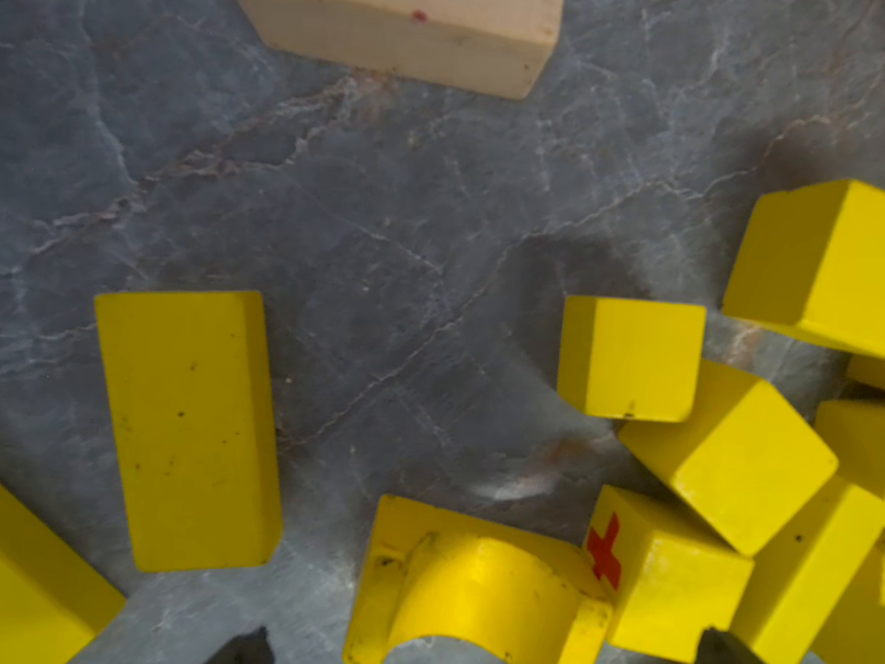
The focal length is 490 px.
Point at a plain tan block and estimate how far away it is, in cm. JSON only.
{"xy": [448, 21], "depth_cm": 8.7}
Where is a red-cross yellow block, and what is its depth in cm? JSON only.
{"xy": [671, 576], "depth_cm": 11.4}
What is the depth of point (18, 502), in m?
0.122
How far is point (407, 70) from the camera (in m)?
0.108
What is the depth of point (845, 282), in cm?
10.3
